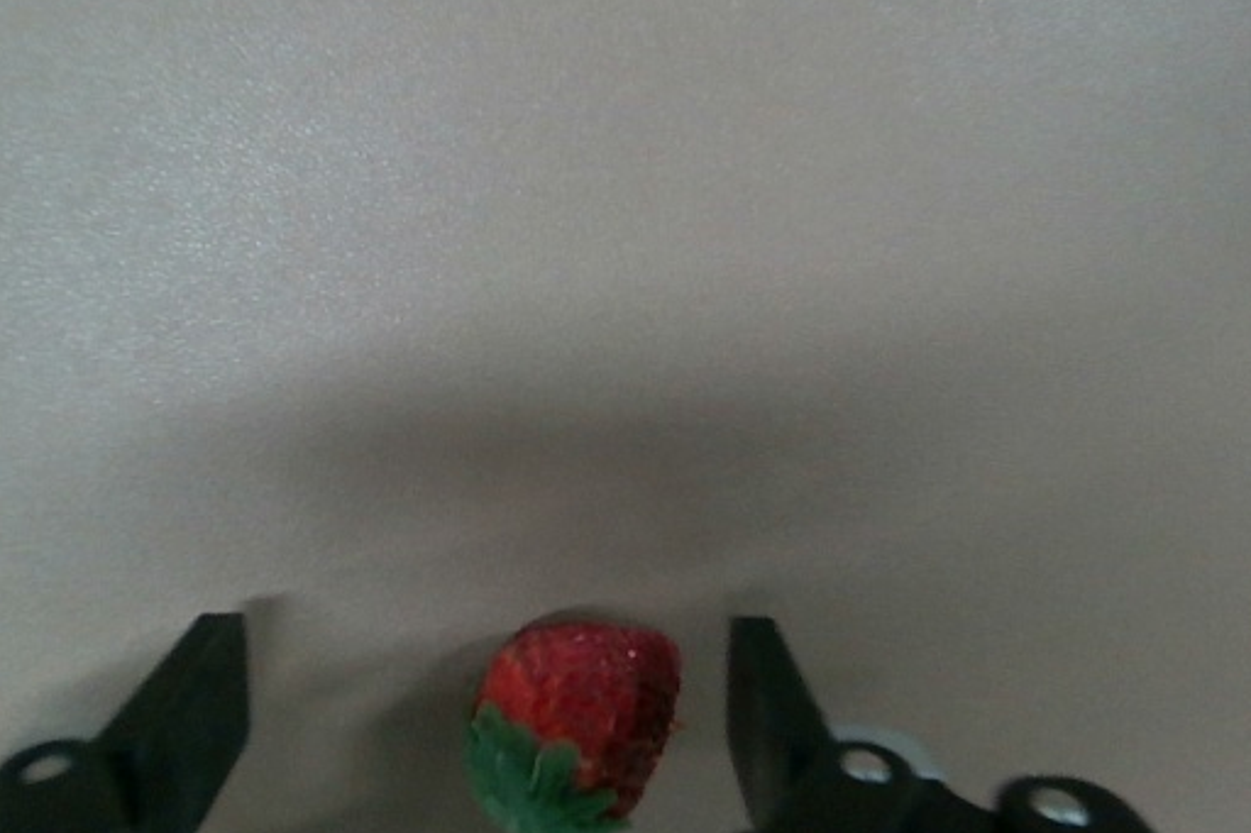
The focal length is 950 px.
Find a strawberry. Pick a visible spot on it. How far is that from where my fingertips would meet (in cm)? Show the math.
Where the fingertips would meet: at (488, 649), depth ~ 16.4 cm
Strawberry: at (575, 707), depth ~ 14.5 cm
Ahead = object depth - fingertip depth = 14.5 - 16.4 = -1.9 cm
Right of the fingertips ~ 1.5 cm
Down from the fingertips ~ 0.2 cm
Straight-line distance = sqrt(ahead**2 + right**2 + down**2) = sqrt((-1.9)**2 + 1.5**2 + 0.2**2) = 2.4 cm
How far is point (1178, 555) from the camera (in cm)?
17.8
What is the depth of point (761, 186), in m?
0.169
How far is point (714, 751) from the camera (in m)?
0.164
